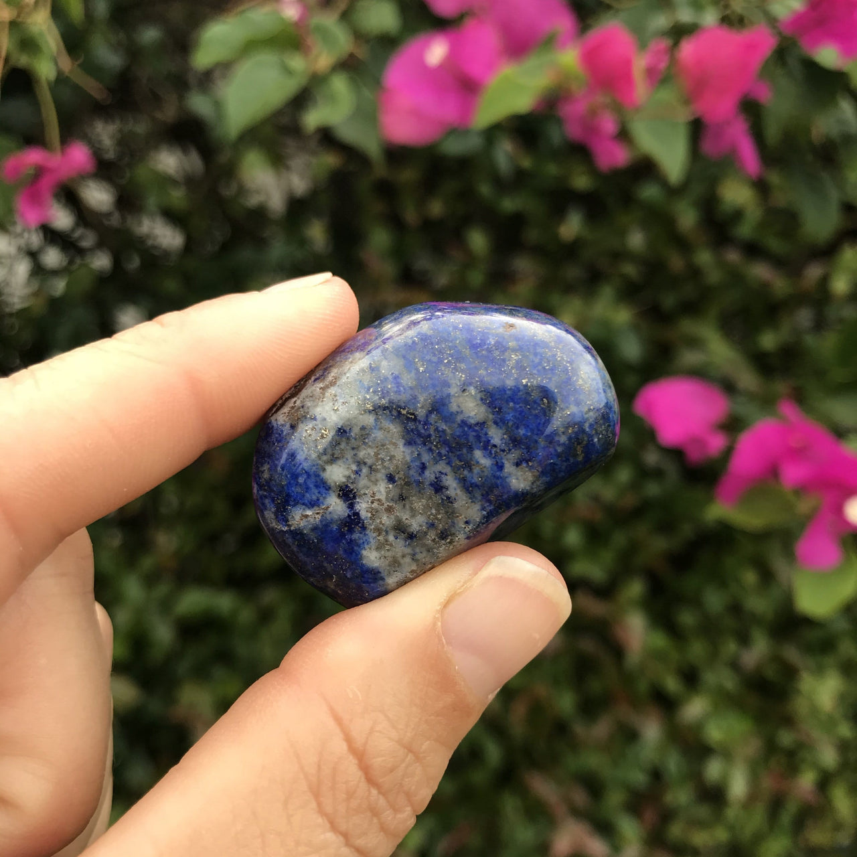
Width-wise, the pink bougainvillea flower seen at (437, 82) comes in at 28 millimetres.
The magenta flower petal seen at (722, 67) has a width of 26 millimetres.
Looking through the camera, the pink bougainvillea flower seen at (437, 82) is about 298 millimetres away.
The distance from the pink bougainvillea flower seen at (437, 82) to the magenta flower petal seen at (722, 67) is 77 millimetres.
